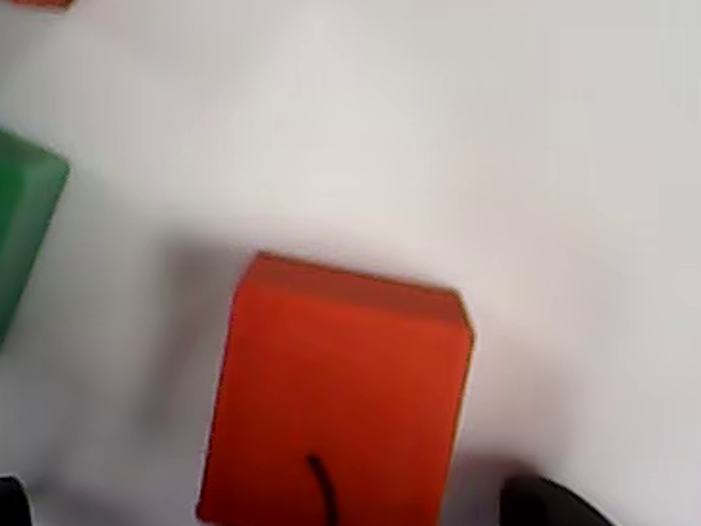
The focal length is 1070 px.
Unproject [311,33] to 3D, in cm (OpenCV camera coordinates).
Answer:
(-0.4, -2.1, 9.7)

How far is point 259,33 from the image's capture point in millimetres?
97

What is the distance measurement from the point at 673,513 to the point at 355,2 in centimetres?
6.2

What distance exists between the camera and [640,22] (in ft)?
0.325

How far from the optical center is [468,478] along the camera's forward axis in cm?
10.4

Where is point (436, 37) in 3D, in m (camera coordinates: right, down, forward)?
(0.008, -0.021, 0.098)

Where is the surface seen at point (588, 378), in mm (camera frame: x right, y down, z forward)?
(24, 11, 103)

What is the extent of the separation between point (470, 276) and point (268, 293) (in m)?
0.025

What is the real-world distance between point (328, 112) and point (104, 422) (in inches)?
1.45

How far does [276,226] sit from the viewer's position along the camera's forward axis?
9.9 cm

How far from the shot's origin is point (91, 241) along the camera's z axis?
0.322 ft

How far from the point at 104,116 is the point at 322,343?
32 mm

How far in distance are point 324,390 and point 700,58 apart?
5.1 cm

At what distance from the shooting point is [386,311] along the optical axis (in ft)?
0.278

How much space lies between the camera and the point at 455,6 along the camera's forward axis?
0.098 m

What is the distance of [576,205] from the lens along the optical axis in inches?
3.98

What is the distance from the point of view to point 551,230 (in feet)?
0.332

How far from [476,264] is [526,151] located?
12 mm
